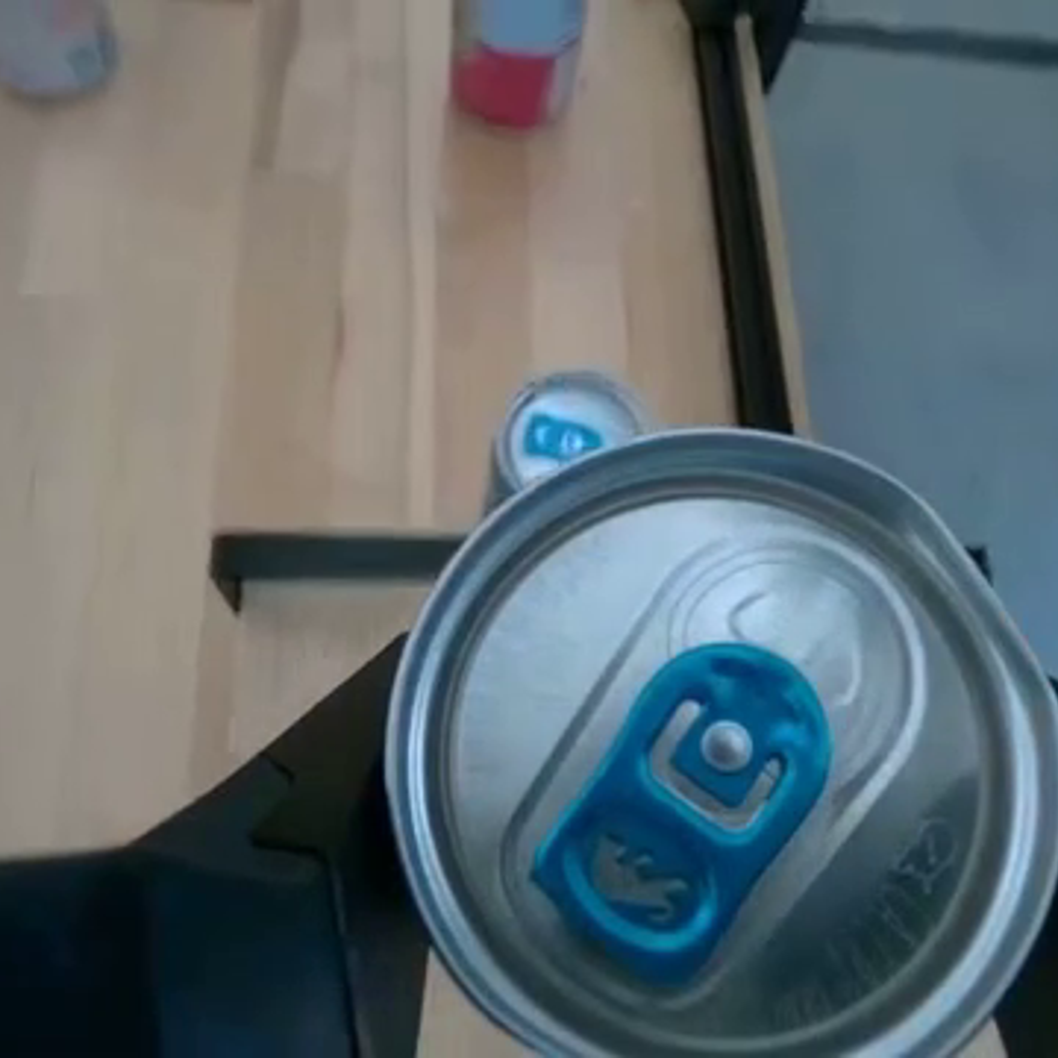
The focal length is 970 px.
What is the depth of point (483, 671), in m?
0.08
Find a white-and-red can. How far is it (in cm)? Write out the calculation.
Pixel: (495, 72)
Endpoints: (454, 64), (574, 64)
Span in the image = 574 − 454 = 120 px
Real span ≈ 5.8 cm
Distance = focal length × real span ÷ span in the image = 970 × 5.8 ÷ 120 = 46.9 cm
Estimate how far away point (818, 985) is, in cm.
7.3
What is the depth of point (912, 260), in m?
1.46
